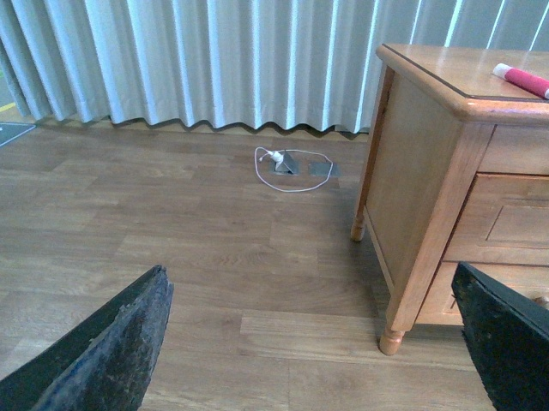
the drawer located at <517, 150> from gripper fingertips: 432 millimetres
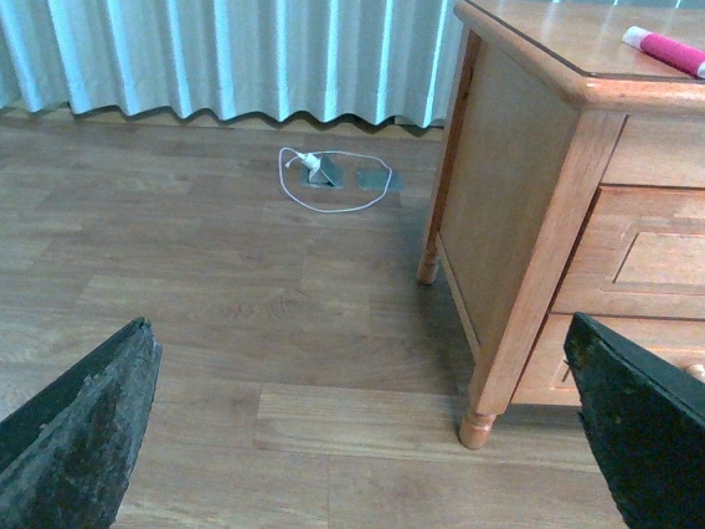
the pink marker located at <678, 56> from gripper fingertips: 448 millimetres
